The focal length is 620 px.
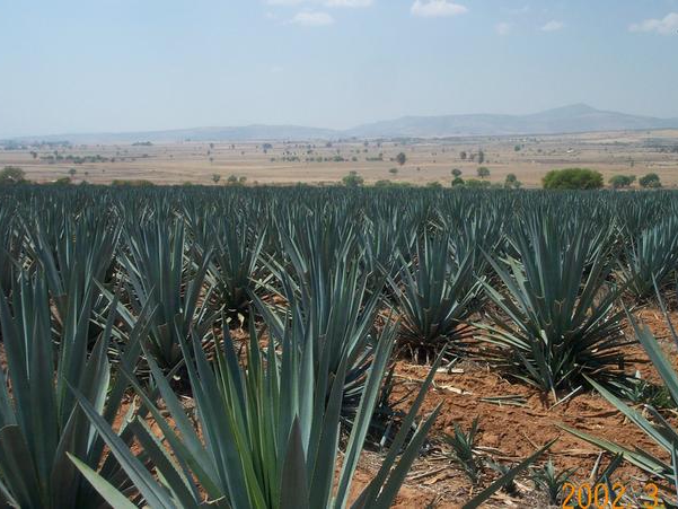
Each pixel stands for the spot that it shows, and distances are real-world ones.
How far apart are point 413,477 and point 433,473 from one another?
0.34ft

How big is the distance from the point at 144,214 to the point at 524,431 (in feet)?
19.2

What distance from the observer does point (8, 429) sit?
159cm

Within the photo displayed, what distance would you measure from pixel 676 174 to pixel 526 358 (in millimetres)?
81457

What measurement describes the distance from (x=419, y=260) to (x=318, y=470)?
3258mm

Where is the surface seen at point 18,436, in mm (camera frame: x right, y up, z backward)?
(-827, -469, -1612)

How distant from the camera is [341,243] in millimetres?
5090

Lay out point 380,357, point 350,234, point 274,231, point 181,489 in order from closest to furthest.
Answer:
point 181,489, point 380,357, point 350,234, point 274,231

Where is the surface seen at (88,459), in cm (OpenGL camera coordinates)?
(-75, -61, -186)

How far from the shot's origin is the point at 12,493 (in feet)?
5.77

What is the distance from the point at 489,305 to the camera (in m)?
6.04

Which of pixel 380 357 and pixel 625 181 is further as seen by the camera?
pixel 625 181

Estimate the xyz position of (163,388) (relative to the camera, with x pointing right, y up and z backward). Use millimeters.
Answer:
(-448, -342, -1583)

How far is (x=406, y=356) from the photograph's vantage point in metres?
4.53

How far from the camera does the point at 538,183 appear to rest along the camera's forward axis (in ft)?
225

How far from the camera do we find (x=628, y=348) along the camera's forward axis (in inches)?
181

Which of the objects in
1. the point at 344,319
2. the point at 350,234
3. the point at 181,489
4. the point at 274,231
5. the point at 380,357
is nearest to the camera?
the point at 181,489

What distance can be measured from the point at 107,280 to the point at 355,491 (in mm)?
4490

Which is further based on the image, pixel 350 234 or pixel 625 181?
pixel 625 181

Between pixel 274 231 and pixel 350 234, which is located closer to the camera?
pixel 350 234

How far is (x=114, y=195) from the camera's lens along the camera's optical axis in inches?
533

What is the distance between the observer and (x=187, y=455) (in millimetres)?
1547

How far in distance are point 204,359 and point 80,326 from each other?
53 centimetres
